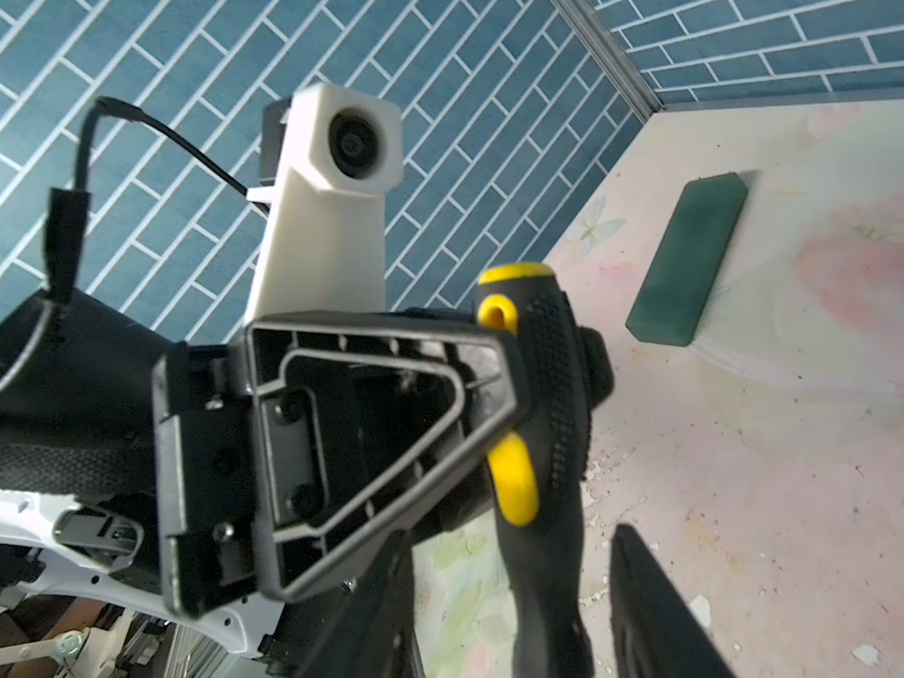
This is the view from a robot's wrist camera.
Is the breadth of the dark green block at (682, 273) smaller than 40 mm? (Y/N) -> N
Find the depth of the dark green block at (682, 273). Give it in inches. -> About 20.2 in
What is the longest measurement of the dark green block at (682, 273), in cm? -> About 19.9 cm
